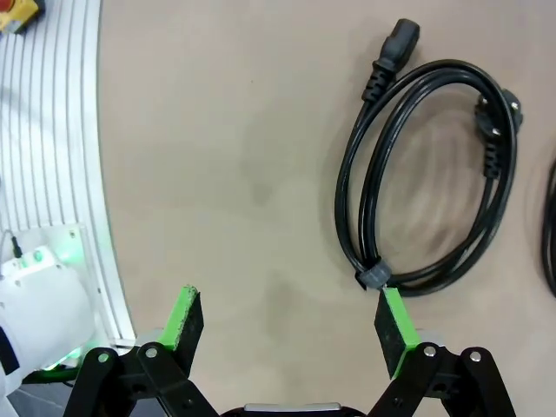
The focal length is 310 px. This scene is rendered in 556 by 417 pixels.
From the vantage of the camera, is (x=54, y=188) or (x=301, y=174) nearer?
(x=301, y=174)

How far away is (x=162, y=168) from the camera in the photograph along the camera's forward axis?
206 millimetres

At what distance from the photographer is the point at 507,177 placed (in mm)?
156

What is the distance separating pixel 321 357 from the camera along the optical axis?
21.8 cm

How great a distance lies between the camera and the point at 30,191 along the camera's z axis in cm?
37.8

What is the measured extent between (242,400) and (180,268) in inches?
4.90

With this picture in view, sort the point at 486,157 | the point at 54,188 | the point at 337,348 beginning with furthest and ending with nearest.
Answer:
the point at 54,188 → the point at 337,348 → the point at 486,157

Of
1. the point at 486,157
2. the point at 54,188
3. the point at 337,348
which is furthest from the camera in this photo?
the point at 54,188

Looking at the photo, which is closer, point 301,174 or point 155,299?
point 301,174

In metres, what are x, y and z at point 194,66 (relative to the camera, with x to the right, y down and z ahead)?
(-0.060, -0.104, 0.193)

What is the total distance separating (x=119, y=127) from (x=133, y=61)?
52 millimetres

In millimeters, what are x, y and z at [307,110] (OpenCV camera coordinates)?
(17, -69, 192)

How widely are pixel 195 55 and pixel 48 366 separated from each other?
1.388 ft

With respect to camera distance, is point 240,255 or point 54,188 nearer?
point 240,255

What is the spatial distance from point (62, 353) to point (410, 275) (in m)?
0.435

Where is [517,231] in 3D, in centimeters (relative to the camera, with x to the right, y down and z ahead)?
(18.2, 1.1, 19.1)

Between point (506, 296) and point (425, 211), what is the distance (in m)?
0.107

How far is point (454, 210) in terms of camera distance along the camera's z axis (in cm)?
19.4

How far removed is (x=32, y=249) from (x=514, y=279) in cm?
59.3

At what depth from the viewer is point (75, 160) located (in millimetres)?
364

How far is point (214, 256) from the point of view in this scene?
212 millimetres

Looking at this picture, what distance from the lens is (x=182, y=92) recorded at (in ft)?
0.645

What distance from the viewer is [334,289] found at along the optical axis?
20.9 centimetres
